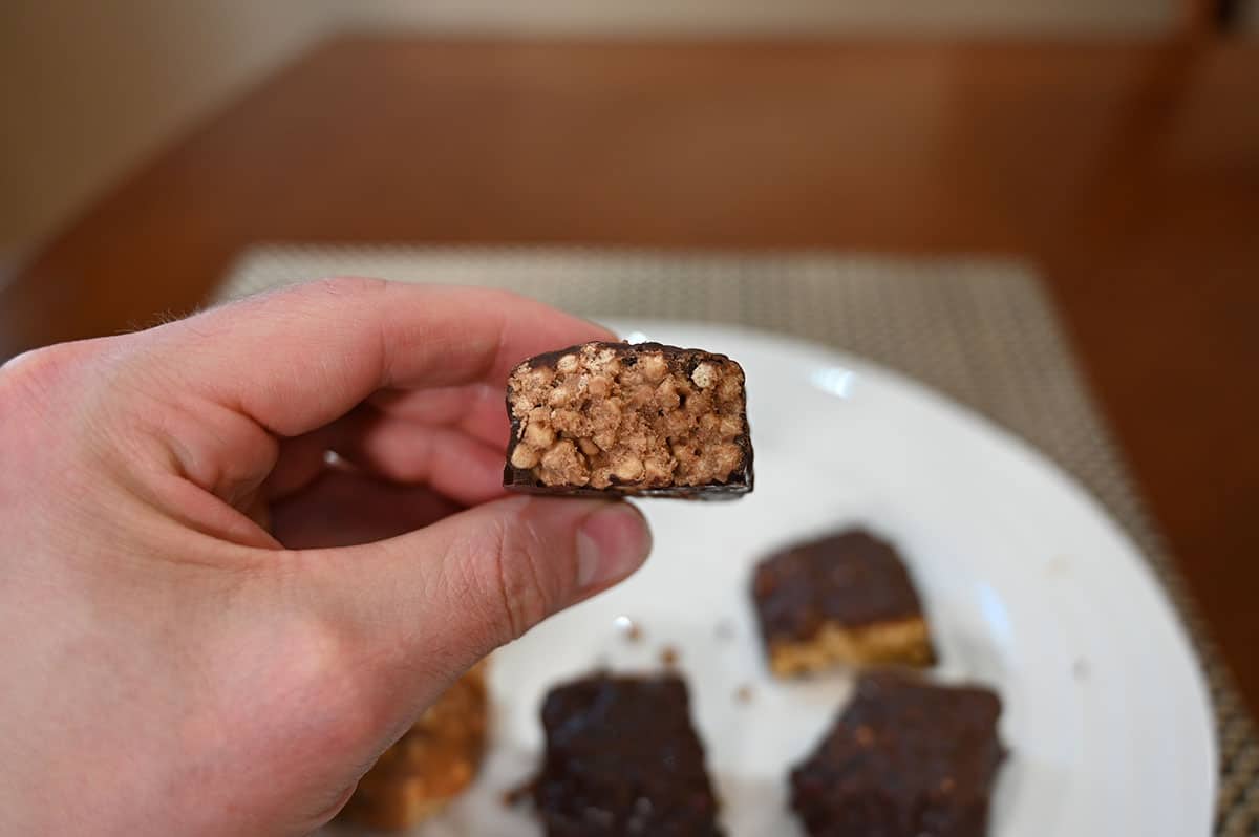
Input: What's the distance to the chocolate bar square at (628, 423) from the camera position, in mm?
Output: About 212 millimetres.
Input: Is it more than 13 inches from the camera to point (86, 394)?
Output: no
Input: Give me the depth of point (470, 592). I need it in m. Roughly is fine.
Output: Approximately 0.22 metres.
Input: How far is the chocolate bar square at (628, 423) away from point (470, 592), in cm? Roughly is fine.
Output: 4 centimetres
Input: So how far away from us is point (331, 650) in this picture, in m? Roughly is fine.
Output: Roughly 0.20 metres from the viewpoint.
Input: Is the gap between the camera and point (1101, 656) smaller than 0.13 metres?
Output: no
